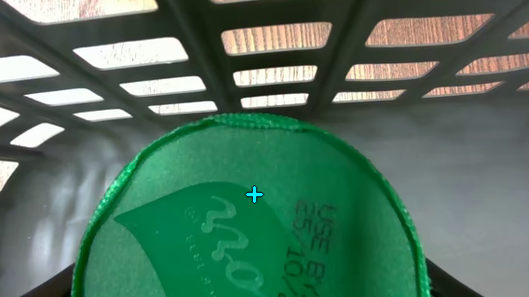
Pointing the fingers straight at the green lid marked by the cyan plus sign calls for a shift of zero centimetres to the right and four centimetres up.
